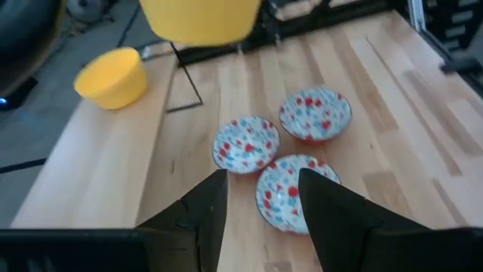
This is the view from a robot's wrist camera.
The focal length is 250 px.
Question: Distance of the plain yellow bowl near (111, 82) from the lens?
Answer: The plain yellow bowl near (111, 82) sits 37.9 centimetres from the camera.

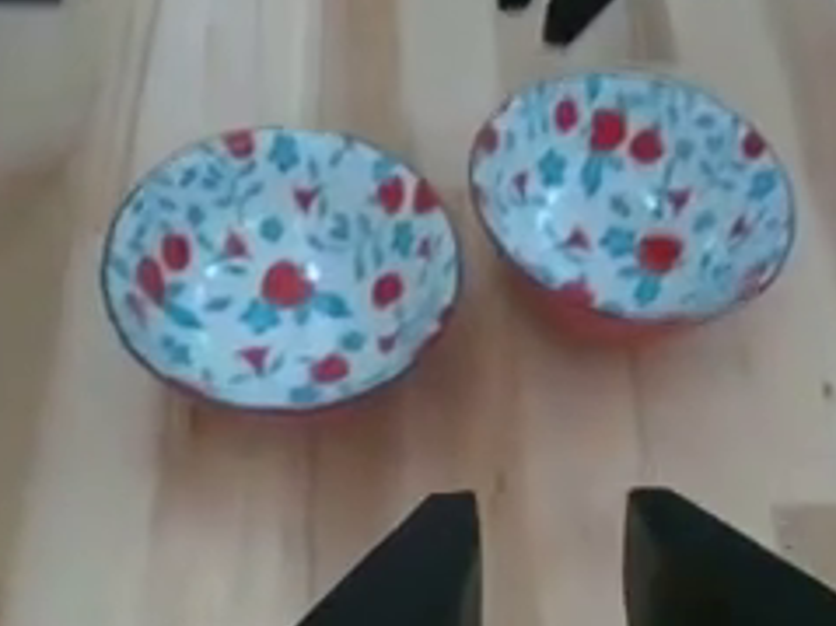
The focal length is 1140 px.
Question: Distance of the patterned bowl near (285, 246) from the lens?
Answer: The patterned bowl near (285, 246) sits 43.5 centimetres from the camera.

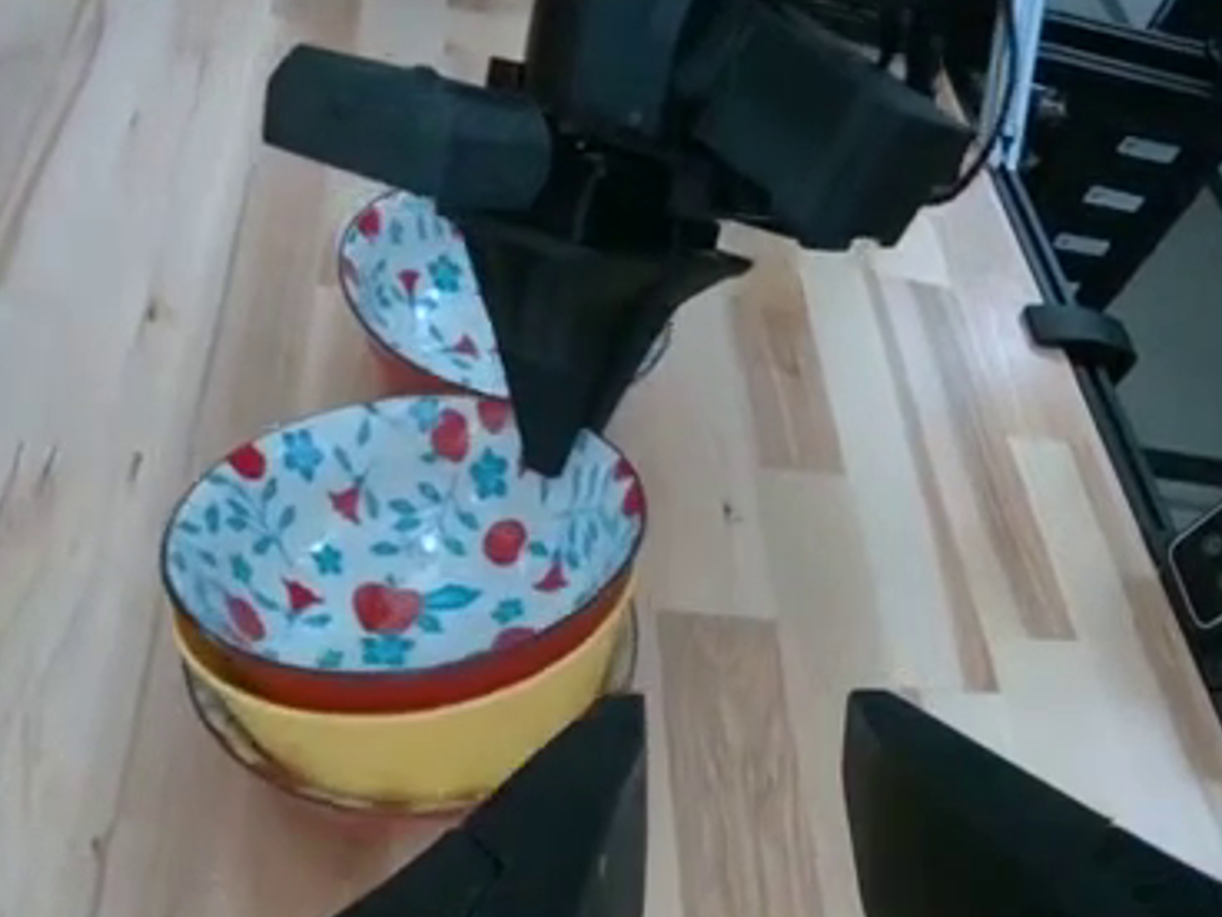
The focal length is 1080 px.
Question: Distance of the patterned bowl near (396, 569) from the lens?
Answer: The patterned bowl near (396, 569) sits 31.2 centimetres from the camera.

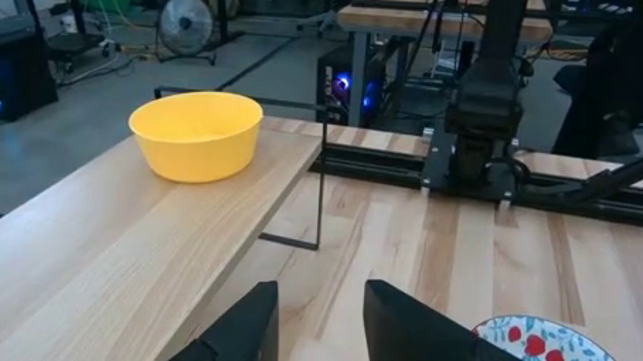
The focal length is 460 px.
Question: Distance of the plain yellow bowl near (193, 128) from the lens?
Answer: The plain yellow bowl near (193, 128) sits 43.6 centimetres from the camera.

